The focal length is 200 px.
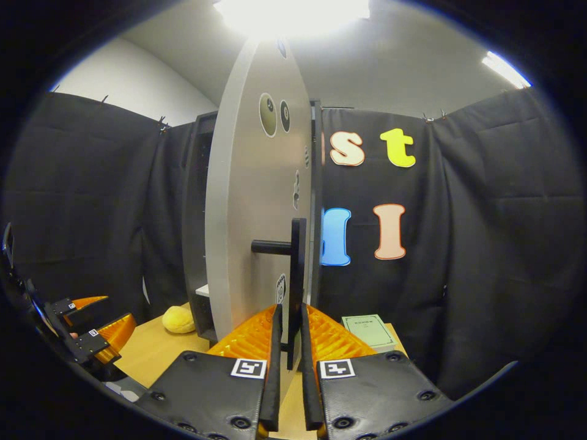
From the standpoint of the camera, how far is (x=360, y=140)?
3.049 ft

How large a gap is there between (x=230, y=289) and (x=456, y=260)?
98.1 cm

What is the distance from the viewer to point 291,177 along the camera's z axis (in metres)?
0.248

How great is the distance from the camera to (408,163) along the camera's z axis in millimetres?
888

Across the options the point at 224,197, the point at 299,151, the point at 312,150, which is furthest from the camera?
the point at 312,150

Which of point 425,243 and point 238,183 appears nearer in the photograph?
point 238,183

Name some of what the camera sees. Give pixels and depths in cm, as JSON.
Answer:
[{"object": "pale green booklet", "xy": [369, 330], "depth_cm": 57.6}, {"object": "door", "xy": [253, 201], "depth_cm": 13.7}]

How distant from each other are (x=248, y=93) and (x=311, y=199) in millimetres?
304

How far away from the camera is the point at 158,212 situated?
2.531ft

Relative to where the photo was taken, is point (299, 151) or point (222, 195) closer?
point (222, 195)

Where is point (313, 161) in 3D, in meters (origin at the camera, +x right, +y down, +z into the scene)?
(0.046, -0.152, 0.425)

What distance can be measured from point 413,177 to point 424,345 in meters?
1.058

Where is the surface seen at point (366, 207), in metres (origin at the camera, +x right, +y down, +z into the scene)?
(0.354, -0.070, 0.894)

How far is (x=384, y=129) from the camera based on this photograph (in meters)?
0.925

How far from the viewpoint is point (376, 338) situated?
1.679ft

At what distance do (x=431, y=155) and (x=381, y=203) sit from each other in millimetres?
489

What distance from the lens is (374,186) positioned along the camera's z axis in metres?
0.901

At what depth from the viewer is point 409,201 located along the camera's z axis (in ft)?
2.852
